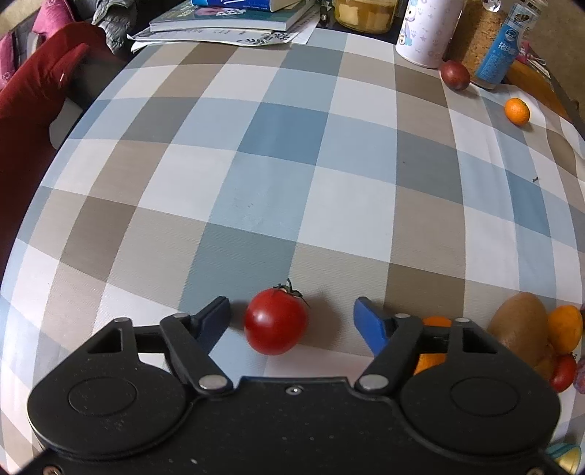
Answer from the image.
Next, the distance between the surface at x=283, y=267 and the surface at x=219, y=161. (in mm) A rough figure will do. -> 101 mm.
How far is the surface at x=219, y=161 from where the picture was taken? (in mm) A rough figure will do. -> 207 mm.
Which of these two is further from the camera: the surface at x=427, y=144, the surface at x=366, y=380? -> The surface at x=427, y=144.
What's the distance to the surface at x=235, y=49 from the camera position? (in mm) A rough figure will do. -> 277 mm.
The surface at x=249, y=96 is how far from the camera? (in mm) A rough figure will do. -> 238 mm.
